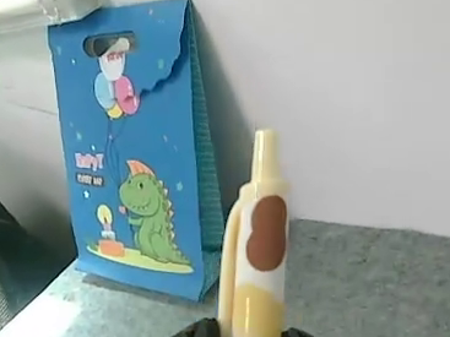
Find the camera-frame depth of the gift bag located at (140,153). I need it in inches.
approx. 20.4 inches

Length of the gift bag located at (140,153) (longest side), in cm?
approx. 26.1 centimeters

